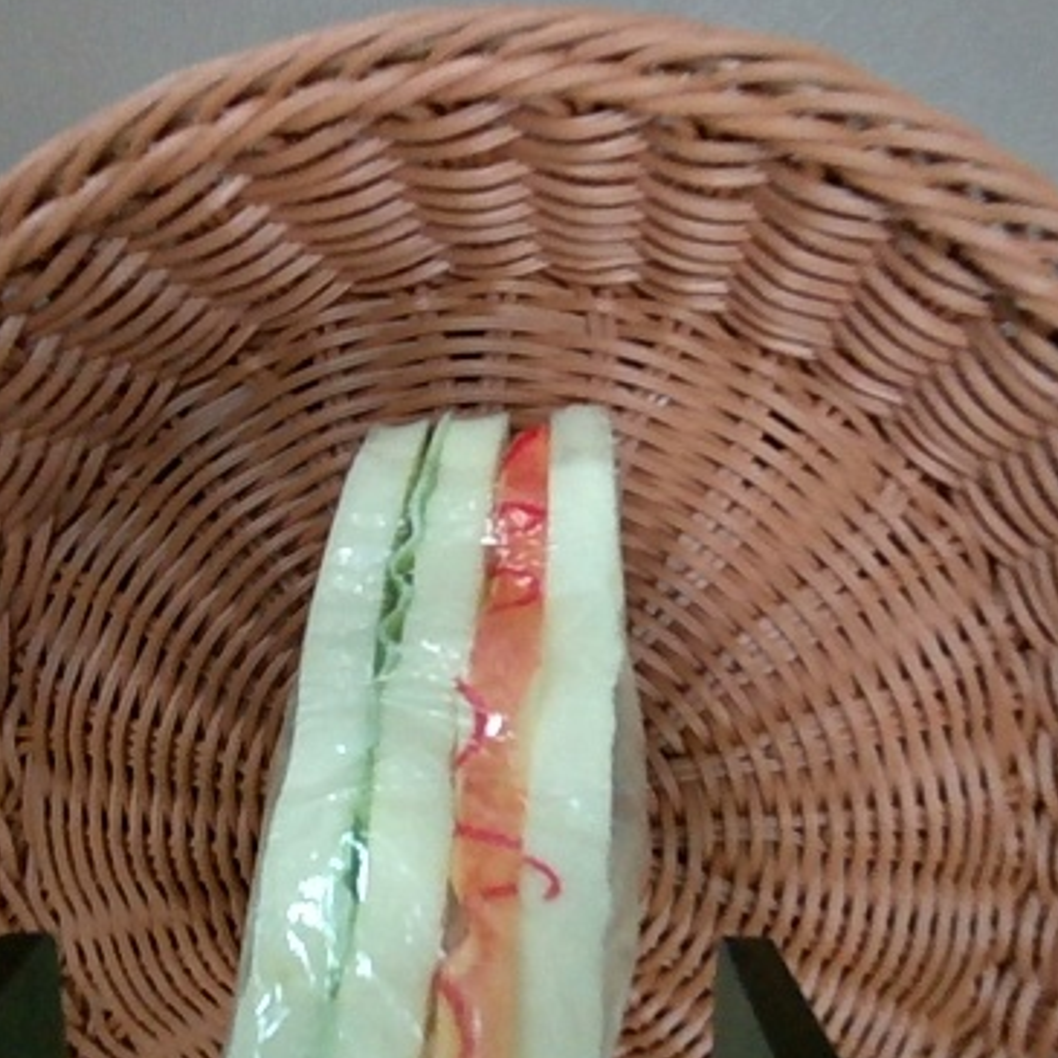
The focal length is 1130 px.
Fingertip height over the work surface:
3.4 in
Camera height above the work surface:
9.3 in
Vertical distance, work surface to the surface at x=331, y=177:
1.6 in
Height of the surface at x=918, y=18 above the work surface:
0.0 in
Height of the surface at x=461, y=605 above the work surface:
2.5 in
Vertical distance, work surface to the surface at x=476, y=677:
2.9 in
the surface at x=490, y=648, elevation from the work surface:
2.7 in
